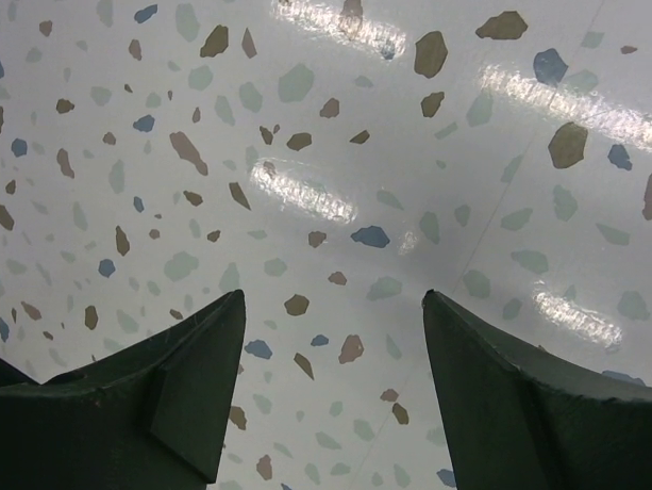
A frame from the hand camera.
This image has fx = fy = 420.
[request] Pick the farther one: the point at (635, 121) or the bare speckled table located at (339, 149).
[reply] The bare speckled table located at (339, 149)
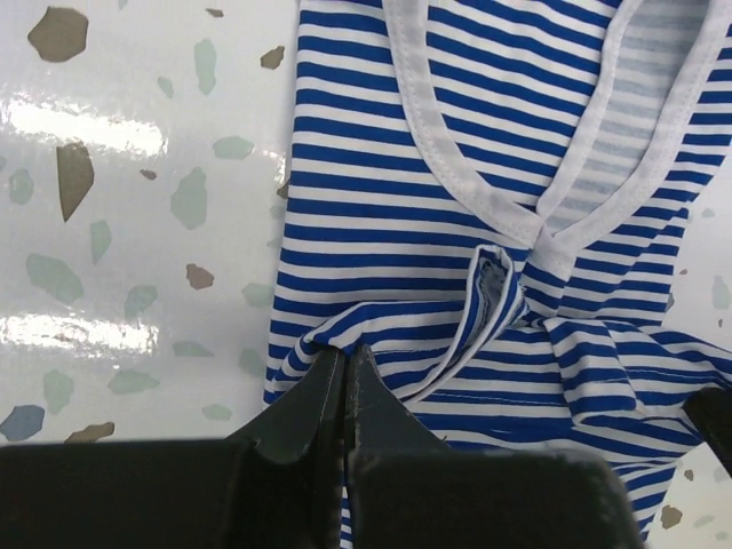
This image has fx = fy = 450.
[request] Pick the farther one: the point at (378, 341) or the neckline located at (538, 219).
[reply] The neckline located at (538, 219)
